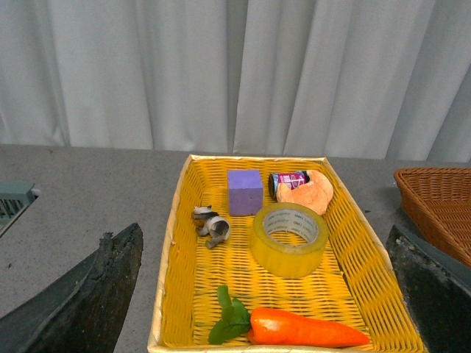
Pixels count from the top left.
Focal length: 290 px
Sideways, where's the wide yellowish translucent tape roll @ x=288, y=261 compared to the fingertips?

right by 63 millimetres

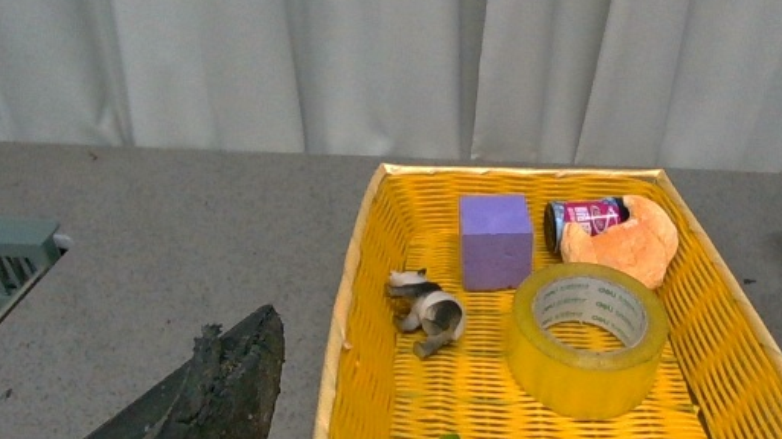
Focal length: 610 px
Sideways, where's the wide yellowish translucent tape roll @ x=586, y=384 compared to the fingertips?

right by 63 millimetres

